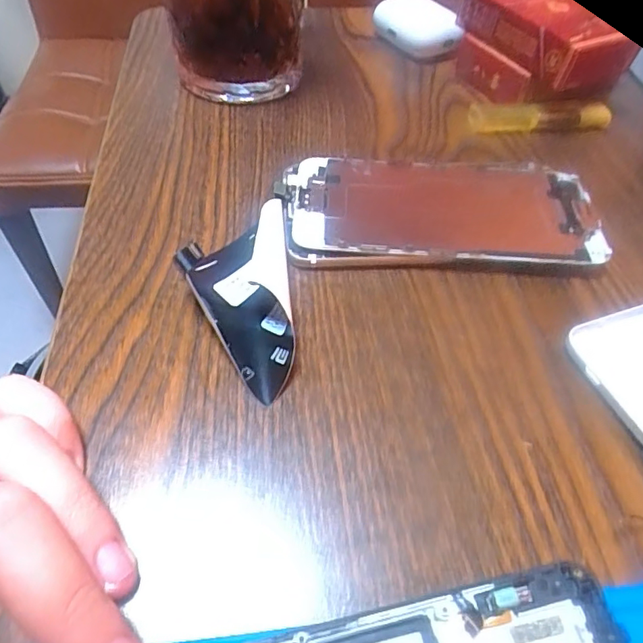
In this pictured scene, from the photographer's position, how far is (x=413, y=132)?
28.6 centimetres

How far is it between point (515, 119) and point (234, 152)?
0.158 m

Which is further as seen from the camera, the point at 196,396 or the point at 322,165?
the point at 322,165

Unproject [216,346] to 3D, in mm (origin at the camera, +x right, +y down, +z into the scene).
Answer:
(-38, 9, 189)

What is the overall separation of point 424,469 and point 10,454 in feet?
0.390

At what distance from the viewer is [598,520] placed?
158mm

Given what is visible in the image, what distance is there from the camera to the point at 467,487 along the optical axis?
6.37 inches

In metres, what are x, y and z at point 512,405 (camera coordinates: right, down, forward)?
(0.067, 0.029, 0.181)

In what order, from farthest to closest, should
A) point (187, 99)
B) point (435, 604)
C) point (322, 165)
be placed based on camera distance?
point (187, 99) → point (322, 165) → point (435, 604)

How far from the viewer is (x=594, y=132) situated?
0.971ft

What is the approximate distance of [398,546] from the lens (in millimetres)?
150

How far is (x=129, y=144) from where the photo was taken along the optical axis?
0.267 m

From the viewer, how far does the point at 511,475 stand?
6.51 inches

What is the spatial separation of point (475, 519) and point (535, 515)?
19 mm

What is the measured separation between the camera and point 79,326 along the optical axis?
19.3 cm

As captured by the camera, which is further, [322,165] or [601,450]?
[322,165]

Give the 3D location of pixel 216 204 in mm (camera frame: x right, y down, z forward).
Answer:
(-48, -54, 239)

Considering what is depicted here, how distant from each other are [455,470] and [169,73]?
0.920 feet

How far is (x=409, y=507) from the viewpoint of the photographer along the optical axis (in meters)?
0.158

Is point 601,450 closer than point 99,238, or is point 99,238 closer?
point 601,450

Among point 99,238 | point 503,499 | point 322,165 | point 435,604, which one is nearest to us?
point 435,604

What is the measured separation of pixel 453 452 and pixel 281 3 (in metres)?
0.248

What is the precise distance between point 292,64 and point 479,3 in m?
0.112
